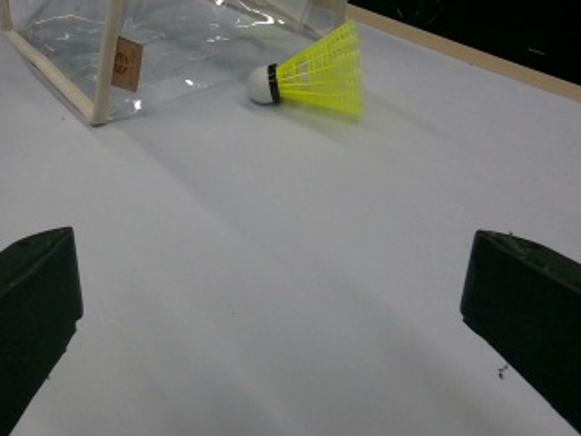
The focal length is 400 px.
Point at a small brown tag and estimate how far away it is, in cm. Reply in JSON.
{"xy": [126, 71], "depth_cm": 25.7}
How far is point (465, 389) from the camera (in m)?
0.151
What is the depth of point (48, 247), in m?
0.068
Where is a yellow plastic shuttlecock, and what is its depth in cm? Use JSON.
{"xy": [316, 79], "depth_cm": 27.1}
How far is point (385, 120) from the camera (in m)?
0.287
